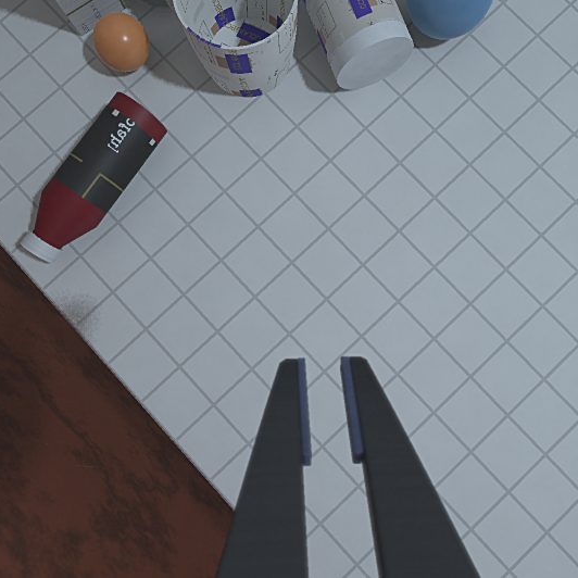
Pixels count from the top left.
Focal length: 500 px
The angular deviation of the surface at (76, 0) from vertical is 0 deg.
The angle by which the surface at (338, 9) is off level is 35 deg.
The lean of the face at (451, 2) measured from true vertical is 40 deg.
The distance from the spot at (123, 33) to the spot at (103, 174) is 4.9 inches.
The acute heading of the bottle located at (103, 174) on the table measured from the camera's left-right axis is 55 deg.
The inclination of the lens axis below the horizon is 84 deg.
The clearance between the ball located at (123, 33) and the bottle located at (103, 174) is 1.1 inches.
